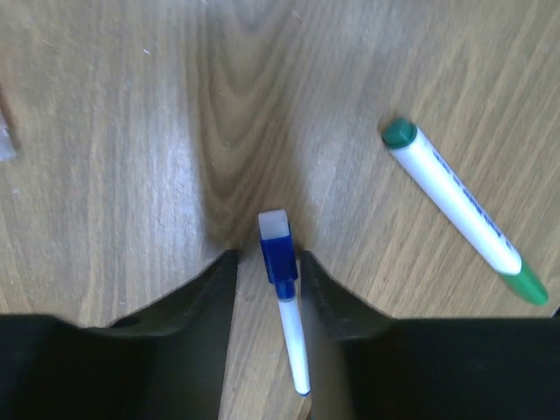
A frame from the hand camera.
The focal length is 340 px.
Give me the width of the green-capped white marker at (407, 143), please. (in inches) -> 0.5
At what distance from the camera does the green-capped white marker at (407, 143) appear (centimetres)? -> 12.3
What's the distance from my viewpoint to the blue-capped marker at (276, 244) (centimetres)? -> 14.0
